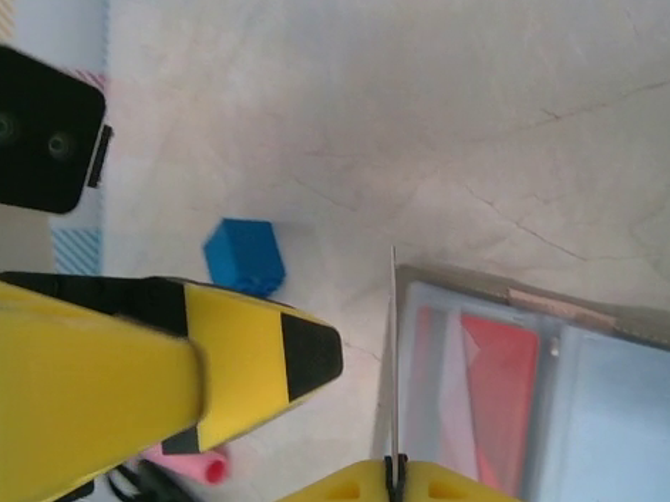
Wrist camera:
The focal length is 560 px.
Q: To push the red card at pixel [497, 366] away from the blue block at pixel [243, 255], should I put my hand on the left or right side of the red card at pixel [497, 366], as seen from the camera?
A: left
Q: Would choosing the red card at pixel [497, 366] be an error if the request was for whichever of the red card at pixel [497, 366] and the blue block at pixel [243, 255] is further right in the image?
A: no
